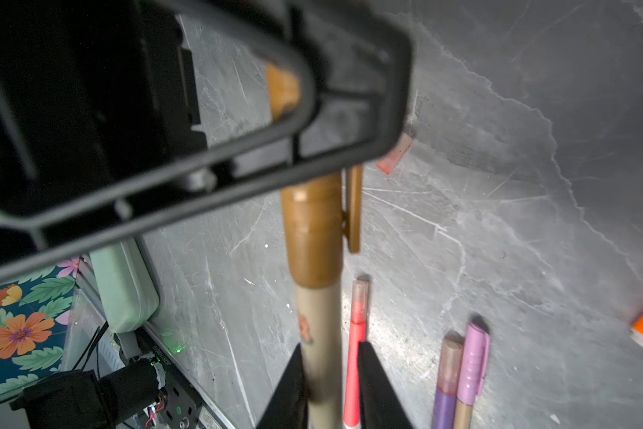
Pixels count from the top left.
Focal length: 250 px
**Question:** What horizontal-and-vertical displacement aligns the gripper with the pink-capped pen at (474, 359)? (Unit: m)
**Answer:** Right by 0.112 m / down by 0.094 m

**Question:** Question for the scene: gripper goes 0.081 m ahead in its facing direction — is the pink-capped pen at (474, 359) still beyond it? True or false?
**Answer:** False

